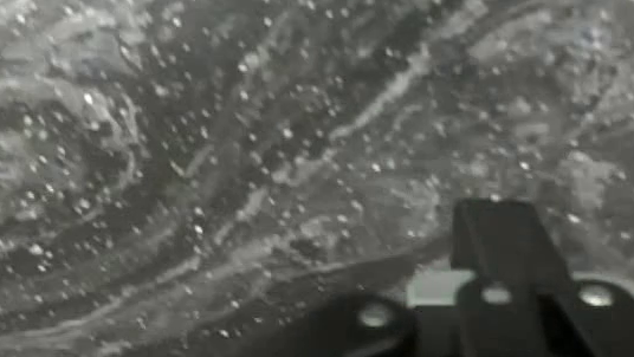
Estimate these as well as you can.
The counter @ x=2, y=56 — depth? 21.3 centimeters
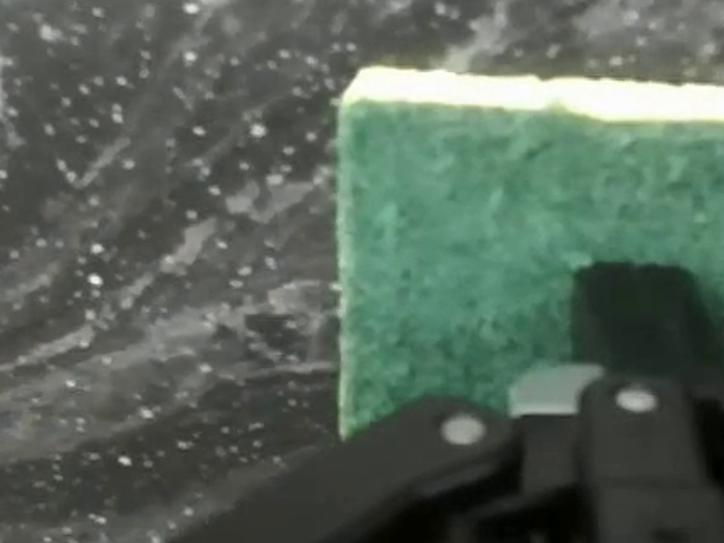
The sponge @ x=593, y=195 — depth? 16.1 centimeters
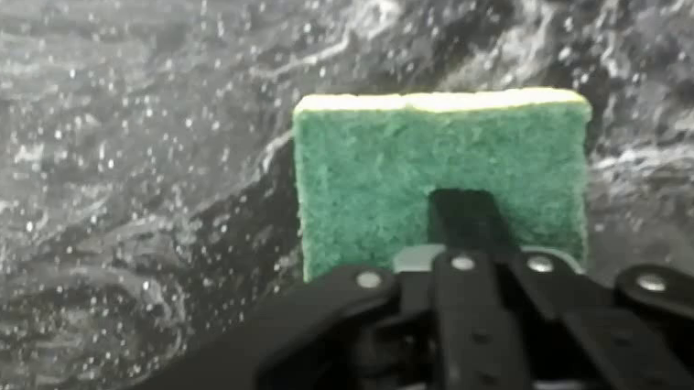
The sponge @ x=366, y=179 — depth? 16.6 centimeters
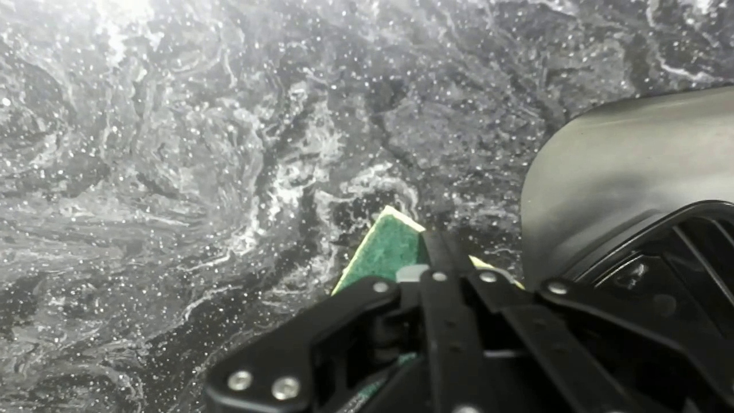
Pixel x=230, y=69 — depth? 17.0 centimeters
